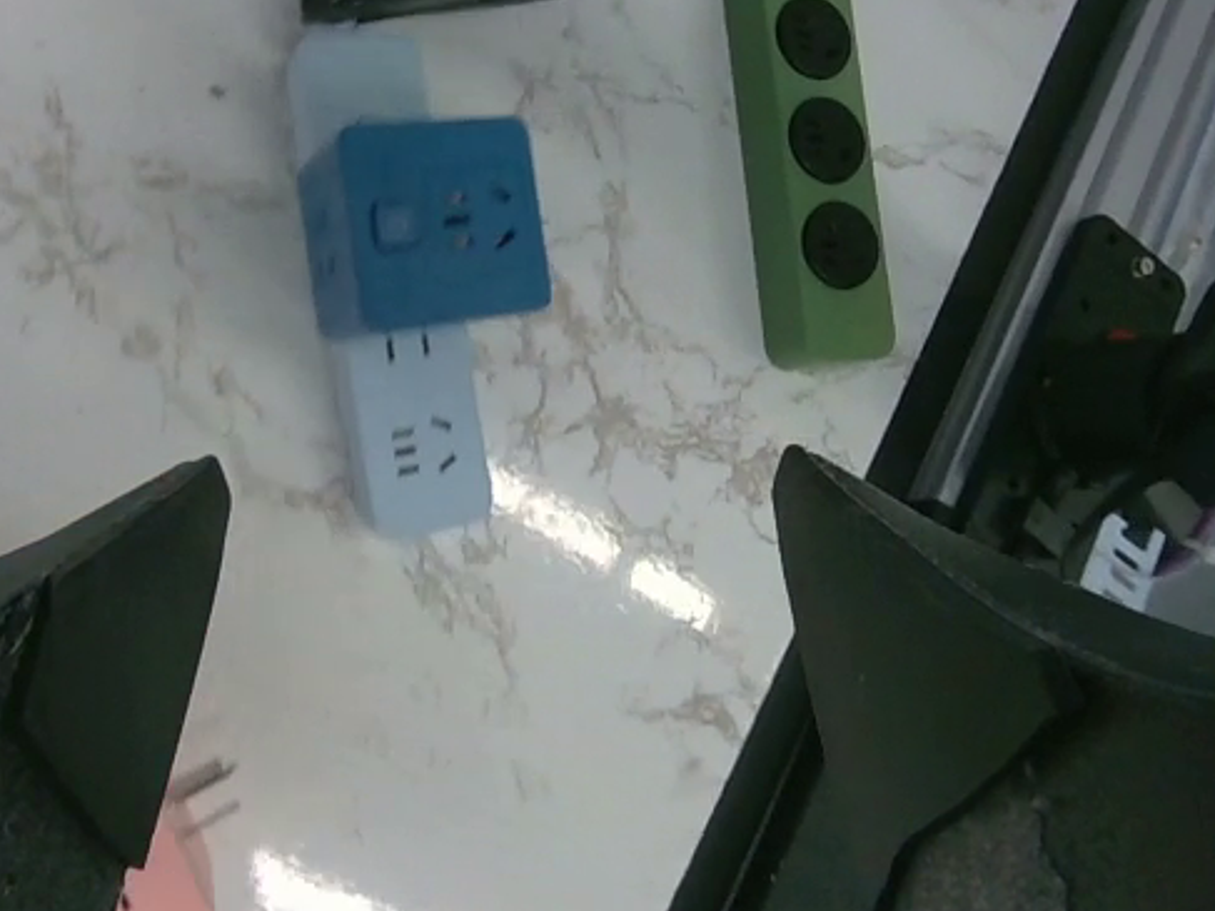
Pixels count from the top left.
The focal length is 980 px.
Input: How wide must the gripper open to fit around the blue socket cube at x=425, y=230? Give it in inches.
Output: Around 2.8in, I'd say.
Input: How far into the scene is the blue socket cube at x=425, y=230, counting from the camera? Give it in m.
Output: Approximately 0.277m.
